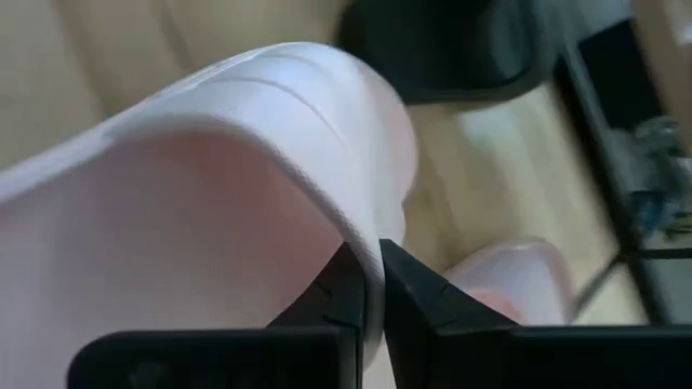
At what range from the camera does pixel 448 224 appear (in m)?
0.261

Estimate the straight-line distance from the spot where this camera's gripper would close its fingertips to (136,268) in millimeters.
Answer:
101

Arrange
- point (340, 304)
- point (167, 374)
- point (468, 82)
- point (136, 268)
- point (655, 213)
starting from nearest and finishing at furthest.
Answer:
point (167, 374)
point (340, 304)
point (136, 268)
point (468, 82)
point (655, 213)

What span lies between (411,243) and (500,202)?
10.5cm

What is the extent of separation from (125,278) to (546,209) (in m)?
0.337

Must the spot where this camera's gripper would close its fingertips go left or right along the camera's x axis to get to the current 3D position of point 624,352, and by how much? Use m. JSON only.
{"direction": "right", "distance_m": 0.018}

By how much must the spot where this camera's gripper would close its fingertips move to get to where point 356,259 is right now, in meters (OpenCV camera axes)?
(-0.008, -0.003, -0.024)

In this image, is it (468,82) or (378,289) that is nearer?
(378,289)

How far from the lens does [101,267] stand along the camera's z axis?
138 mm

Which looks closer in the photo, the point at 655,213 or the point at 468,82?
the point at 468,82

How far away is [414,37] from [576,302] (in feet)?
0.926

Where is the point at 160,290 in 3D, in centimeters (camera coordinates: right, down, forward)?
(-7.6, 3.9, 14.3)

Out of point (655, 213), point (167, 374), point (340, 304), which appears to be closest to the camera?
point (167, 374)

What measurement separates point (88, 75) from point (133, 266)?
93 millimetres

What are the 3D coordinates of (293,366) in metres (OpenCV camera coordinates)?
(-0.005, 0.017, 0.035)

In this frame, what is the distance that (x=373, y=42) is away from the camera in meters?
0.235

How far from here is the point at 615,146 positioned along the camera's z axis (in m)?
0.384

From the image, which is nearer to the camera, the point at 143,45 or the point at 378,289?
the point at 378,289

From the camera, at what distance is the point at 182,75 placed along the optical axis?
0.183m

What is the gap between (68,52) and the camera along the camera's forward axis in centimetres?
15.8

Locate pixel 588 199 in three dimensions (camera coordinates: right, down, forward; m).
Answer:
(0.259, 0.004, 0.370)

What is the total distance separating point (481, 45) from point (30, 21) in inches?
11.36

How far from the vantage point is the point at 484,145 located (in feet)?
0.986

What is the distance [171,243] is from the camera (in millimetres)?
143

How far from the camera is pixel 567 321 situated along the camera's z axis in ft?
0.967

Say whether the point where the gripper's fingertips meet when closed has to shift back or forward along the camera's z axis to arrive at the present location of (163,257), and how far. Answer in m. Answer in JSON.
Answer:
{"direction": "forward", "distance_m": 0.034}

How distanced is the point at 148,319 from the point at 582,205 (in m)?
0.395
